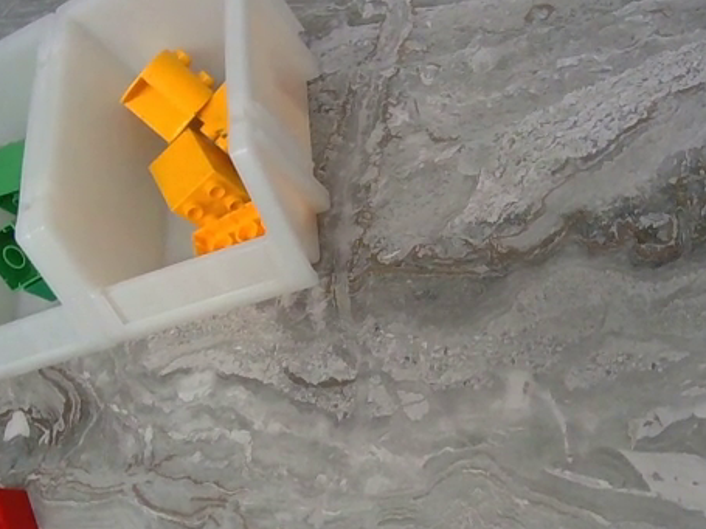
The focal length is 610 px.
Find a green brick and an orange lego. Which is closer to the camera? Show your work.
Green brick: pixel (6, 162), depth: about 38.2 cm
Orange lego: pixel (166, 95), depth: about 31.8 cm
Depths: 31.8 < 38.2
Closer: orange lego
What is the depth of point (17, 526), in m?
0.321
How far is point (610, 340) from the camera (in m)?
0.246
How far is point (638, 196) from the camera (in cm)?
25.9
